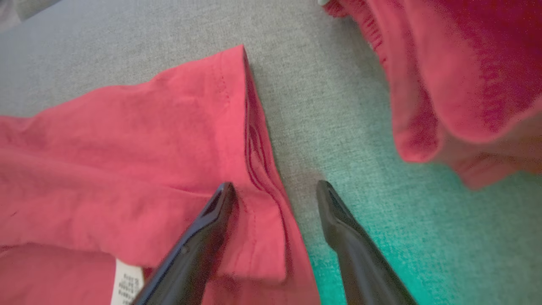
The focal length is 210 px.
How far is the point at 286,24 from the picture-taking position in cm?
12.7

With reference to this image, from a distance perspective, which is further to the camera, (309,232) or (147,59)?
(147,59)

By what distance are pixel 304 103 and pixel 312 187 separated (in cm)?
4.5

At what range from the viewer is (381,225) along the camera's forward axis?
3.66 inches

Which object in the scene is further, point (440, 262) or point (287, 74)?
point (287, 74)

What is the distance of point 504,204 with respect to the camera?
0.08m

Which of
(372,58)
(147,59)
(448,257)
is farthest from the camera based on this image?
(147,59)

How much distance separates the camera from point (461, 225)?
86mm

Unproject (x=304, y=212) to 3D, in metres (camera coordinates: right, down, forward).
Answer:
(0.016, 0.020, 0.100)

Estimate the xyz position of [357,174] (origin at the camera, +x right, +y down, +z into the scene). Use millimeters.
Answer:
(41, 2, 99)

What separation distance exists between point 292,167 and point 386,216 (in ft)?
0.16

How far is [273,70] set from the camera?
0.12 m

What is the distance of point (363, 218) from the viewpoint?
0.310ft

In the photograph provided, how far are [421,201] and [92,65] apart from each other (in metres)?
0.21

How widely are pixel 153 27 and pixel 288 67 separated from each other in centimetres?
10.0

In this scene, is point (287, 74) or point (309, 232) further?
point (287, 74)

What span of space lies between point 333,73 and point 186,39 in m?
0.10

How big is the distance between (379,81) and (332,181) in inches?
2.25

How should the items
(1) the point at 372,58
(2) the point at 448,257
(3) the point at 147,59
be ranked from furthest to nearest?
(3) the point at 147,59 → (1) the point at 372,58 → (2) the point at 448,257

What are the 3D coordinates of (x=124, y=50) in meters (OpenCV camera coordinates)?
(-0.099, -0.080, 0.137)

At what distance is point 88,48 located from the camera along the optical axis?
143 mm

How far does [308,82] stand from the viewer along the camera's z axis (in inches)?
4.49

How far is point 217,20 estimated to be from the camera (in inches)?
5.27
